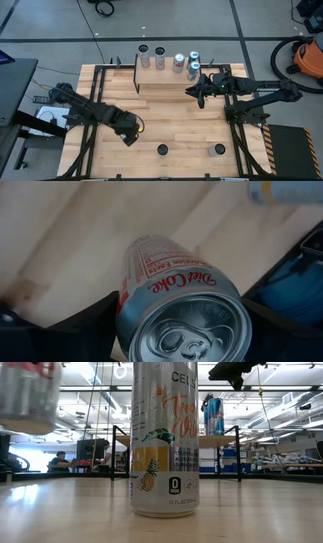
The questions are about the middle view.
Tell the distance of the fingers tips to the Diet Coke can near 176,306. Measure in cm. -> Approximately 4.6 cm.
